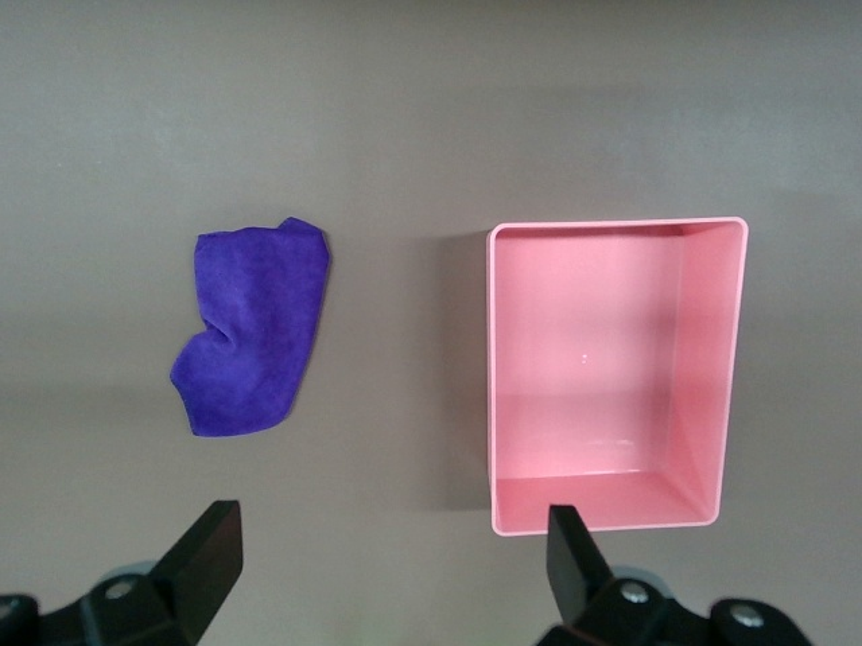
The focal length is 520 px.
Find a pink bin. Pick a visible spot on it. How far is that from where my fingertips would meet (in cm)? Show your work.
Where the fingertips would meet: pixel (400, 514), depth ≈ 16.4 cm
Pink bin: pixel (614, 315), depth ≈ 58.5 cm
Forward = object depth − fingertip depth = 58.5 − 16.4 = 42.1 cm
Right of the fingertips ≈ 21.4 cm
Down from the fingertips ≈ -7.0 cm
Straight-line distance = √(forward² + right² + down²) = √(42.1² + 21.4² + (-7.0)²) = 47.7 cm
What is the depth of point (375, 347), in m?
0.591
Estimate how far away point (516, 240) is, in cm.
56.3
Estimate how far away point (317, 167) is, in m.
0.545
